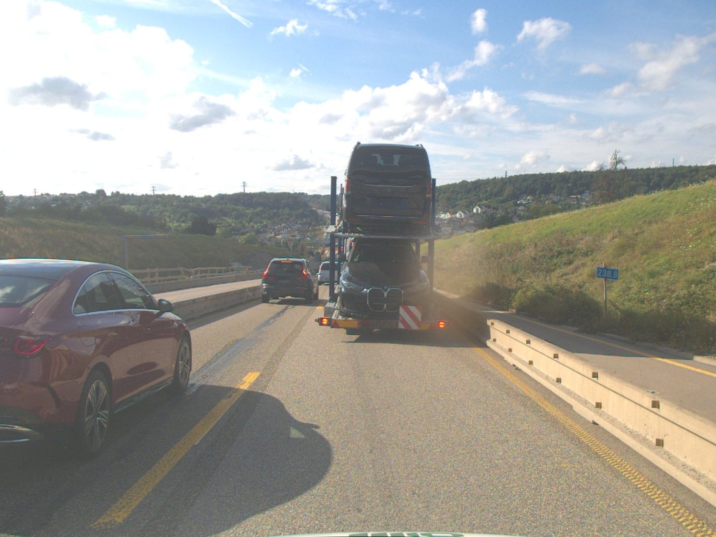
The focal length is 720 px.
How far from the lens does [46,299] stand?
4979 mm

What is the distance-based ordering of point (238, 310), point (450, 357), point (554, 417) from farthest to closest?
point (238, 310), point (450, 357), point (554, 417)

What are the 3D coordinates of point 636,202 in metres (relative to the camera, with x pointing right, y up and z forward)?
(19.06, 4.28, 49.19)

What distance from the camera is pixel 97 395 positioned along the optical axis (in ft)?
18.4

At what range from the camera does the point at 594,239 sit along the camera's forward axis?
134 ft

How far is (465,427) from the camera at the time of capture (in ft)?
22.5

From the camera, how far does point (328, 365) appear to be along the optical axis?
35.2 feet

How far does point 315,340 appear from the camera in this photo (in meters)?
14.2

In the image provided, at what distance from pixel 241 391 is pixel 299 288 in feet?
57.3

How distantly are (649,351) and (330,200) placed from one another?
6.56m

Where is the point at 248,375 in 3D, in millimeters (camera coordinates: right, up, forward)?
(-1474, -1372, 9790)

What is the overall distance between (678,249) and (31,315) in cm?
2377

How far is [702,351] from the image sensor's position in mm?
12110

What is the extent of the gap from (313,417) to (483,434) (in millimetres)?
1697

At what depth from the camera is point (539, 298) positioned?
21946 millimetres

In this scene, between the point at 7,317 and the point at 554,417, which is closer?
the point at 7,317

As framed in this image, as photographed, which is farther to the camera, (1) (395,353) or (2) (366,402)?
(1) (395,353)

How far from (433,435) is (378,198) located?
8.49 m

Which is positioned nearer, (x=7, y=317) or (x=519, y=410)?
(x=7, y=317)

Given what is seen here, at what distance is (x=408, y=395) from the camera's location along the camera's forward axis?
8.46 metres

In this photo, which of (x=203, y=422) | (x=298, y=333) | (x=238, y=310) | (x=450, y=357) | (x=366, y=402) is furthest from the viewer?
(x=238, y=310)

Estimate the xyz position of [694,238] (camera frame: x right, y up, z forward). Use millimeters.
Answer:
(11638, 978, 24804)

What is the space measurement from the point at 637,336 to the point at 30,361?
12.5m
